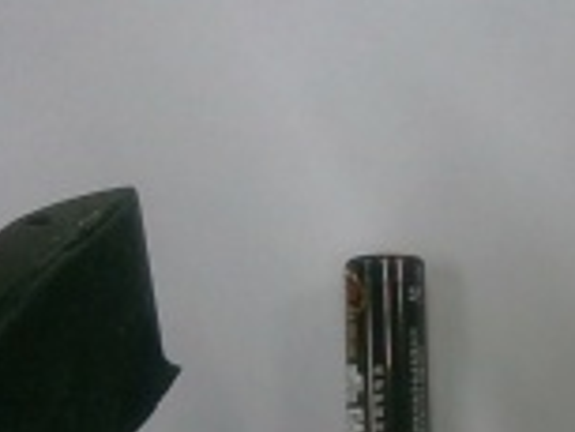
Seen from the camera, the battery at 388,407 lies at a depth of 0.133 m.
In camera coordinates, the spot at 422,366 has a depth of 0.136 m.
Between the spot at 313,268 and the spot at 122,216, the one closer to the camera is the spot at 122,216.
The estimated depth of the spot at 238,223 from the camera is 0.163 m.
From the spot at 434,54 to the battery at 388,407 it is 0.068 m.
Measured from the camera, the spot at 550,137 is 0.146 m away.
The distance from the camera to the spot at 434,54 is 0.157 m.
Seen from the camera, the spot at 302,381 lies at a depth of 0.152 m.
